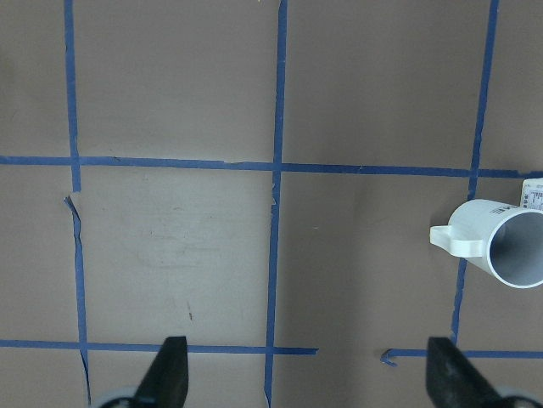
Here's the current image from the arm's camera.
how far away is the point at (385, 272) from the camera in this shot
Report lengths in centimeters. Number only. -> 49.6
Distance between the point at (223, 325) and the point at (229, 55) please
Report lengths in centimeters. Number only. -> 32.8
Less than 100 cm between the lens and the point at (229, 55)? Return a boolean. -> True
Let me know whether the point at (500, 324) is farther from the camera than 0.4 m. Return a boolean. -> True
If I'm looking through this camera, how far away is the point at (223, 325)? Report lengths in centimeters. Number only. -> 50.3
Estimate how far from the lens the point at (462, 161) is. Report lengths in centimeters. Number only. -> 47.5
